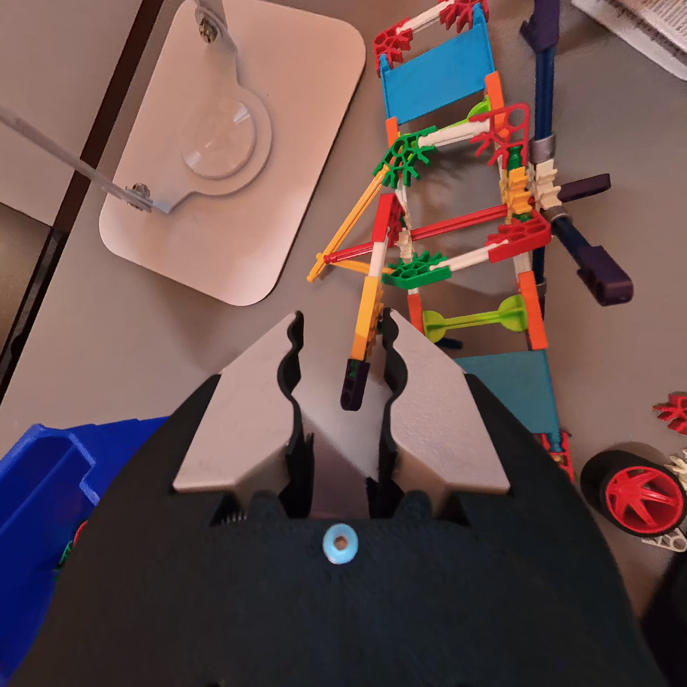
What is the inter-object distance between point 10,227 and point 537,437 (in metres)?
0.442

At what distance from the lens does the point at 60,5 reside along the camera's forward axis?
0.259 m

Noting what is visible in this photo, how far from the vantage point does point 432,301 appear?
20.3 centimetres

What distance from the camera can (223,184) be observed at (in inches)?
8.76

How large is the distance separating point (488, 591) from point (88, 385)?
0.313 m

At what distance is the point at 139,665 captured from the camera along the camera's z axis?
0.123 ft

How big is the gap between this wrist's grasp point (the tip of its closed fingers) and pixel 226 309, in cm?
12.0

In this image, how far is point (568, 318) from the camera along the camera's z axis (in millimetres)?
189

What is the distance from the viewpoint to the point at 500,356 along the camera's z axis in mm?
137

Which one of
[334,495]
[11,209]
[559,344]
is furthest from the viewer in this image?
[11,209]

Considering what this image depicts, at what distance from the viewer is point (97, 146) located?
250 mm

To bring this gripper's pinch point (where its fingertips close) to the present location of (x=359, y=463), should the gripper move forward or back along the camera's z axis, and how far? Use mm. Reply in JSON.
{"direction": "forward", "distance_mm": 57}

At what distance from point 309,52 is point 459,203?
16.3cm

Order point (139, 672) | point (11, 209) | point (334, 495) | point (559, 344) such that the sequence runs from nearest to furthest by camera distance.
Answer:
point (139, 672) → point (559, 344) → point (334, 495) → point (11, 209)

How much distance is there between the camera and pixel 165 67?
0.773ft

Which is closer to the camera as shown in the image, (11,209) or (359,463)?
(359,463)

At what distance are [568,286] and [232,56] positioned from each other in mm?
300

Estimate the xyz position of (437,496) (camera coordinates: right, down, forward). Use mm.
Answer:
(21, 34, 63)

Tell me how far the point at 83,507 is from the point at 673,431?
1.322 ft

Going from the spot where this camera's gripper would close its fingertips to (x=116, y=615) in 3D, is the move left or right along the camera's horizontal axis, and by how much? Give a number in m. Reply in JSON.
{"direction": "left", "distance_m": 0.033}

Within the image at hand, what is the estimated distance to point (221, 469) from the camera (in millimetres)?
65

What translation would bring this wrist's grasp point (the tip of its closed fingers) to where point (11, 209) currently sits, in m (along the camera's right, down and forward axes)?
(-0.302, -0.107, 0.111)

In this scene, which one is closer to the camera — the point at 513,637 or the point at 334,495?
the point at 513,637

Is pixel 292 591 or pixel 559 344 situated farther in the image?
pixel 559 344

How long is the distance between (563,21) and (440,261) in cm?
21.1

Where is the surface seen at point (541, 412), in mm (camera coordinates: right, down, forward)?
(89, 31, 129)

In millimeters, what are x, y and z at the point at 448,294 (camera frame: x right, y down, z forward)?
(74, -34, 202)
